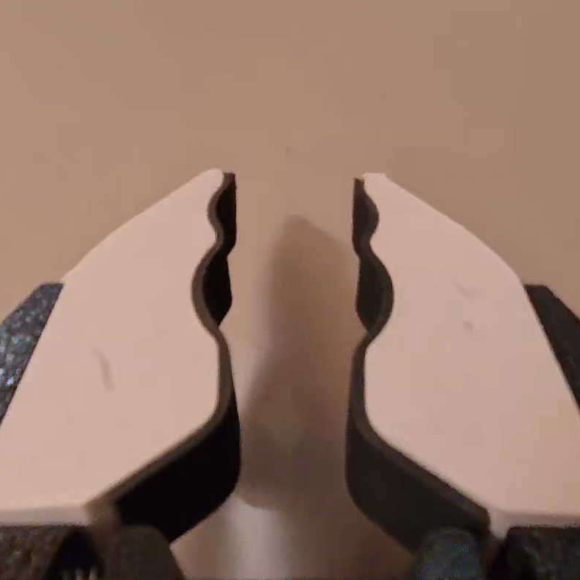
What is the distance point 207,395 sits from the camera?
77 millimetres

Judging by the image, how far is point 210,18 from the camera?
0.635 feet

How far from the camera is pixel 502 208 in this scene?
15.5 centimetres

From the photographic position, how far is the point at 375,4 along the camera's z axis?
0.592ft

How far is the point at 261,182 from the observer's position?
0.173 meters

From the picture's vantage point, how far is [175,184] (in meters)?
0.179

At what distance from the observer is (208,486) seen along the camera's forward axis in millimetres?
75
